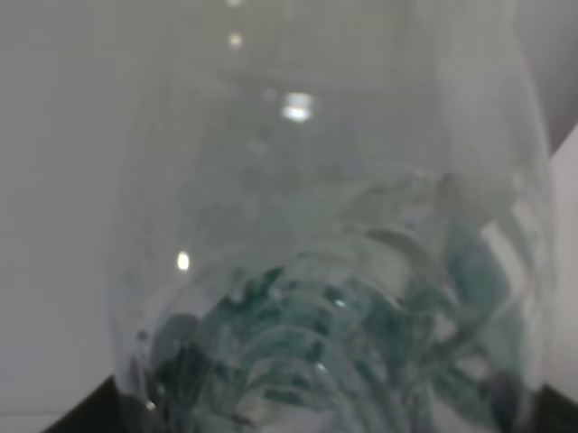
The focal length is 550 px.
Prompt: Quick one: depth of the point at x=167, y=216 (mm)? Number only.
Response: 255

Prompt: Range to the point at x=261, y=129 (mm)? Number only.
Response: 260

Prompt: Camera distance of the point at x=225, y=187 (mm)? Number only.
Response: 259

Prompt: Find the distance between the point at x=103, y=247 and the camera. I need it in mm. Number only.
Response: 251

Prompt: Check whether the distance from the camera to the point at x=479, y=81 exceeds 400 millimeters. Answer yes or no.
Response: no

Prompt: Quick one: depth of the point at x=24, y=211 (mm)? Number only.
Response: 228

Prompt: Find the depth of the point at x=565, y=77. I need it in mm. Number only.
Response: 207

